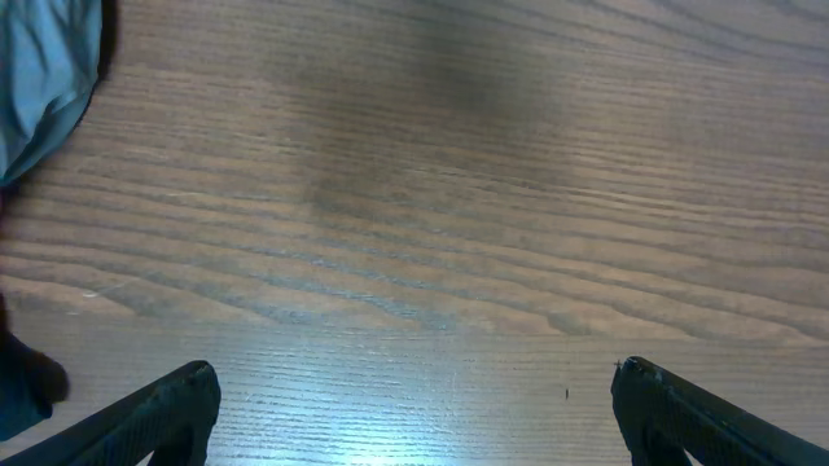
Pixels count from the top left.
Compared with the jaws, the fabric at pixel (49, 27) is off to the left.
Ignoring sideways offset, the fabric at pixel (49, 27) is ahead of the fingertips along the approach axis by 6.0 inches.
The gripper, to aim squarely at the fabric at pixel (49, 27), must move in the image up.
